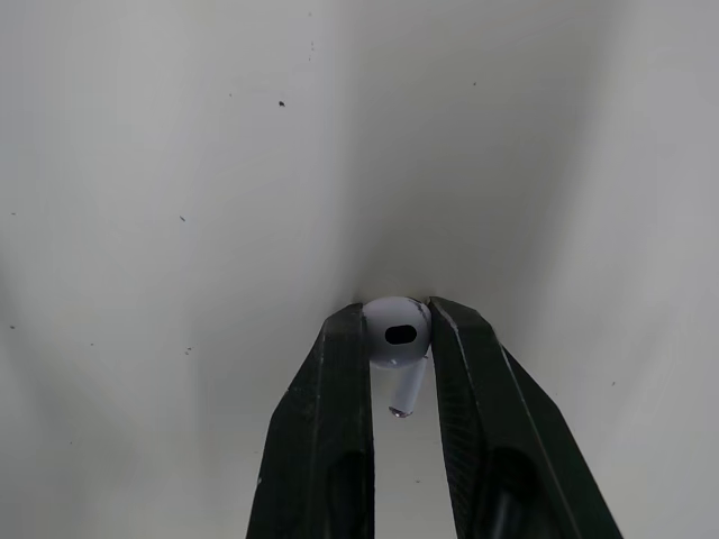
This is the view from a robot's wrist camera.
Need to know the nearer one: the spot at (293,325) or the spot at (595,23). spot at (595,23)
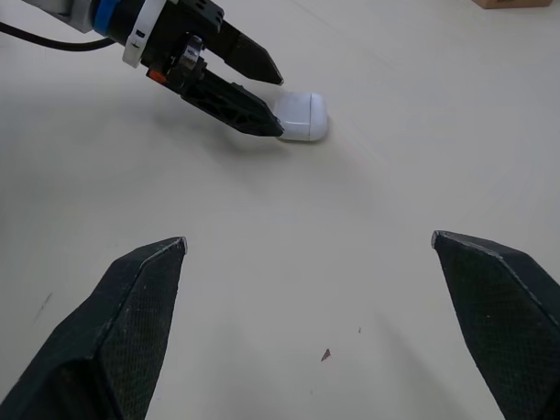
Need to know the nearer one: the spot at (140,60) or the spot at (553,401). spot at (553,401)
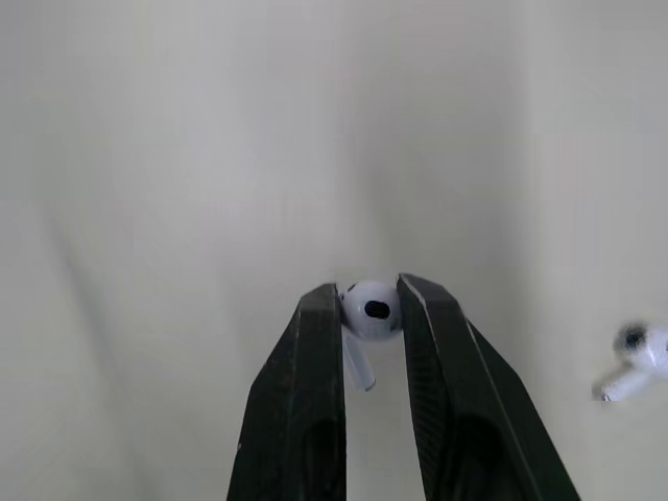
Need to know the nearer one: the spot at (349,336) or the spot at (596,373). spot at (349,336)
